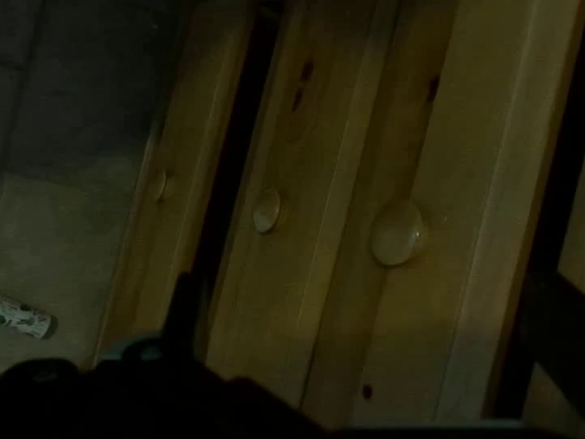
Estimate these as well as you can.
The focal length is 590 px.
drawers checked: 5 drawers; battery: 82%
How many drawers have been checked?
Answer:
5 drawers
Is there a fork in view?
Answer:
No, there isn't
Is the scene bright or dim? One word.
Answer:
Dim
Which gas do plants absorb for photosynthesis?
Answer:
Carbon dioxide
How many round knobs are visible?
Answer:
Three knobs
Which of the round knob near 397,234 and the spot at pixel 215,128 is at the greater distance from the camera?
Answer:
spot at pixel 215,128
